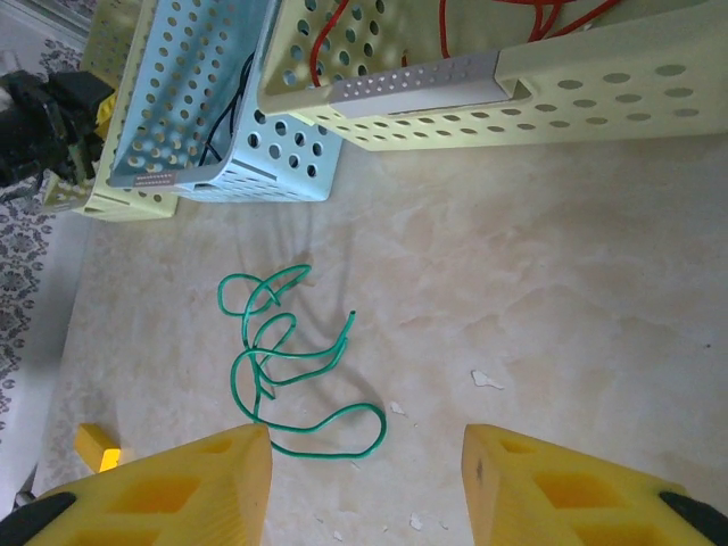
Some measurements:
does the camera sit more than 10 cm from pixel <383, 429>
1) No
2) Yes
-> 2
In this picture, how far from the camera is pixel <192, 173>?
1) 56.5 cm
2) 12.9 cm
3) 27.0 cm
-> 3
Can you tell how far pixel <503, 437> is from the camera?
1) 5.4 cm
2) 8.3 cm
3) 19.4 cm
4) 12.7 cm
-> 2
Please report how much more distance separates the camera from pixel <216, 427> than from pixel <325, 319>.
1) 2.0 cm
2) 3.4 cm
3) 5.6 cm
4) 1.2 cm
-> 3
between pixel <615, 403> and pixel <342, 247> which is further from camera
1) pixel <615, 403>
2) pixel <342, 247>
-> 2
